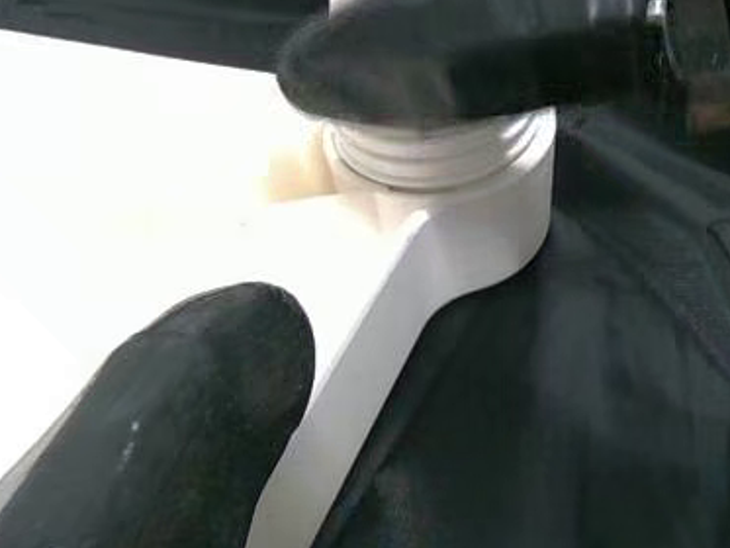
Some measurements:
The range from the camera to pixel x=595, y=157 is 19.9 cm.
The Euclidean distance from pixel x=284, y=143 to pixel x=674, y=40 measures 10.0 cm.
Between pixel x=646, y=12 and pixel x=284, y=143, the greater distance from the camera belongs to pixel x=284, y=143.
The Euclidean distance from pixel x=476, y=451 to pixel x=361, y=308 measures 3.6 cm.
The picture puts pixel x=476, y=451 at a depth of 15.2 cm.
